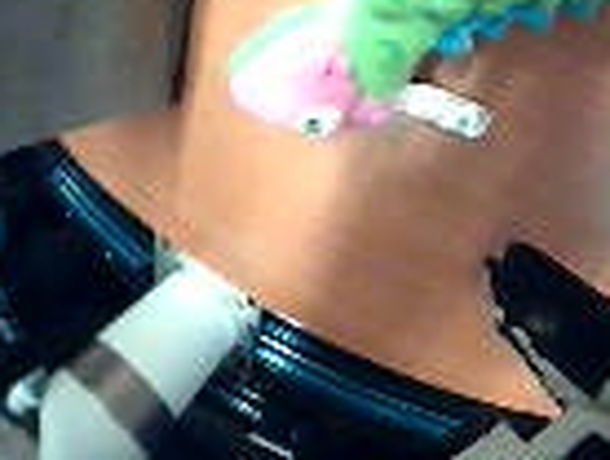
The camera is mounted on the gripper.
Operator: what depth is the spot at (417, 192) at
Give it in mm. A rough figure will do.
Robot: about 182 mm
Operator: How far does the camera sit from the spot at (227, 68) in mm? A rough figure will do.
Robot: about 204 mm
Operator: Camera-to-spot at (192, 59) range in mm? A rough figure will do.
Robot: about 215 mm
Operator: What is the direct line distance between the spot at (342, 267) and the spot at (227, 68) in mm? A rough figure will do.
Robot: about 150 mm
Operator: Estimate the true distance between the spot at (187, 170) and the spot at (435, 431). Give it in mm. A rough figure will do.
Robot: about 375 mm
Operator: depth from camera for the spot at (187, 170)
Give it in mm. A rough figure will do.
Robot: about 261 mm
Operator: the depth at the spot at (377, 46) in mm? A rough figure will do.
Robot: about 110 mm
